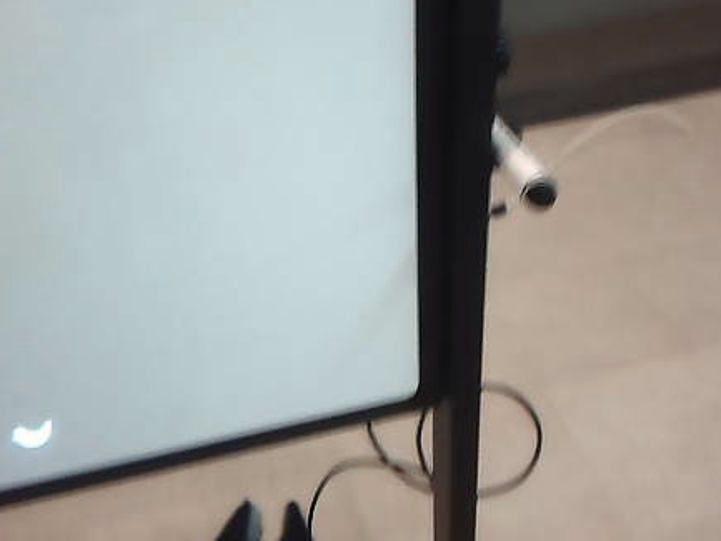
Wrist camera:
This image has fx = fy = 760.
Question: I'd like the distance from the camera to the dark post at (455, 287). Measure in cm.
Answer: 43.3 cm.

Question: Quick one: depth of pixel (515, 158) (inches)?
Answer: 14.8 in.

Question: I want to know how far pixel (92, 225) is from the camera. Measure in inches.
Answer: 14.6 in.

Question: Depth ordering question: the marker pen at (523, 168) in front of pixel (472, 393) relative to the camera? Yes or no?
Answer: Yes.

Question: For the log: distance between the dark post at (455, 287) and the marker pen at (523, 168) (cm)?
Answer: 9.1 cm.

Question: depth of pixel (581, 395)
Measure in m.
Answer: 1.392 m.

